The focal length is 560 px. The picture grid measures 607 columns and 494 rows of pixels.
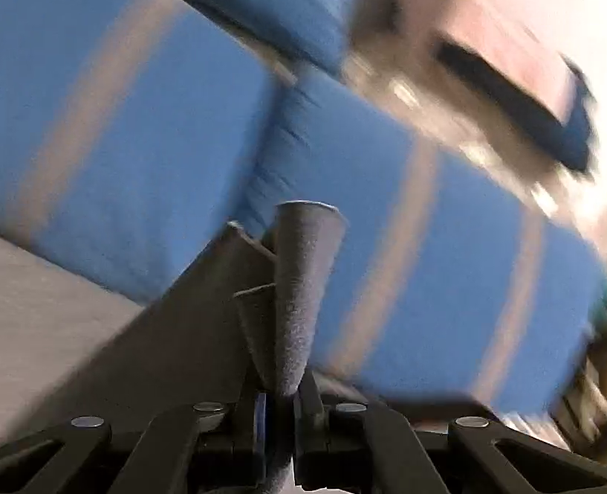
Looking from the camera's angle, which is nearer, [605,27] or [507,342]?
[507,342]

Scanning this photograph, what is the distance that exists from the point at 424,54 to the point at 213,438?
71.1cm

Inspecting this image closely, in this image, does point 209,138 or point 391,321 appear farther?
point 391,321

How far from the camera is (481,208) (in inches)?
28.11

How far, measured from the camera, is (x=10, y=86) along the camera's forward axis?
47.3 centimetres

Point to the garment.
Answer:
[299,303]

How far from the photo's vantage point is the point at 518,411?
74.7cm

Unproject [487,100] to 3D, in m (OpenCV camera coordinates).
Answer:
(0.281, -0.222, 0.794)

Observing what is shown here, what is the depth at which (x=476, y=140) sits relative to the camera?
81.2 cm

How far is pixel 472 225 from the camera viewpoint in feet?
2.30

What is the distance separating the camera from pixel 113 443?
0.09 m

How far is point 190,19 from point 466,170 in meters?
0.41

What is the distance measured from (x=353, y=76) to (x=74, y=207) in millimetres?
412

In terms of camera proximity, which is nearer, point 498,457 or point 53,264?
point 498,457

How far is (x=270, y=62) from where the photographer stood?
2.296 ft

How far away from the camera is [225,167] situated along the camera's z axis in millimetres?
607

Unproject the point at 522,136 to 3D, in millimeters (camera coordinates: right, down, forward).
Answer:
(351, -176, 826)

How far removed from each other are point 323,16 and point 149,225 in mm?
368
